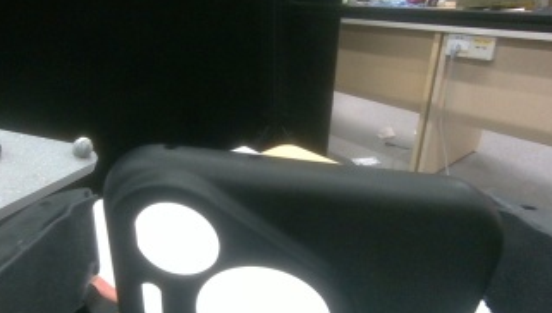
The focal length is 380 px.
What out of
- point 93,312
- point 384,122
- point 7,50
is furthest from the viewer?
point 384,122

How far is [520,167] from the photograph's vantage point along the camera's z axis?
1924 mm

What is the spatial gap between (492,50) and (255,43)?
85.6cm

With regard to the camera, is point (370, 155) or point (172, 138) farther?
point (370, 155)

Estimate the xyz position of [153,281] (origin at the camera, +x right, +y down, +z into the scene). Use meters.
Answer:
(-0.026, 0.027, 0.077)

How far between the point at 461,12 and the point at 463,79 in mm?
571

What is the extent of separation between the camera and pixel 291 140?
5.371 feet

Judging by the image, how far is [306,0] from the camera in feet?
4.528

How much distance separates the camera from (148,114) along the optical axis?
1245 millimetres

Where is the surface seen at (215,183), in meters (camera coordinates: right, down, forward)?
(-0.011, 0.005, 0.067)

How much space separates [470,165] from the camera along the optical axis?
1.940 metres

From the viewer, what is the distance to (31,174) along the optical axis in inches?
3.62

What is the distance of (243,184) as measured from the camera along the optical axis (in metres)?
0.067

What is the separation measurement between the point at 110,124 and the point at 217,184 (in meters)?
1.206

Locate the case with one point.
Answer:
(291,260)

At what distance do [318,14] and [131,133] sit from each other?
2.525 ft

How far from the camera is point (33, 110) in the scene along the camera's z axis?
0.971 metres

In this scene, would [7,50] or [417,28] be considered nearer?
[7,50]
